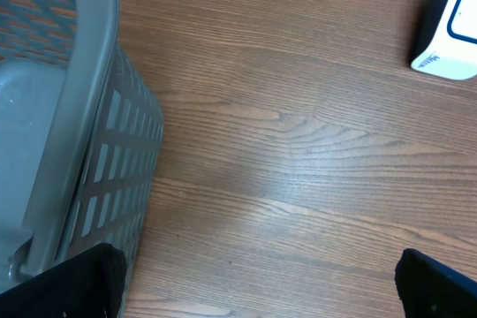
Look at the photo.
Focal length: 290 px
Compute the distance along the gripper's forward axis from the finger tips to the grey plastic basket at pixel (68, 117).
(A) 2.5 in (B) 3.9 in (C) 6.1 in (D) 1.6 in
(D)
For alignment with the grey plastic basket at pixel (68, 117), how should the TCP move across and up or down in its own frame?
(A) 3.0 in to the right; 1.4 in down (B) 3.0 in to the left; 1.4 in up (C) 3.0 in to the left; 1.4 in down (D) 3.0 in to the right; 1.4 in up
(B)
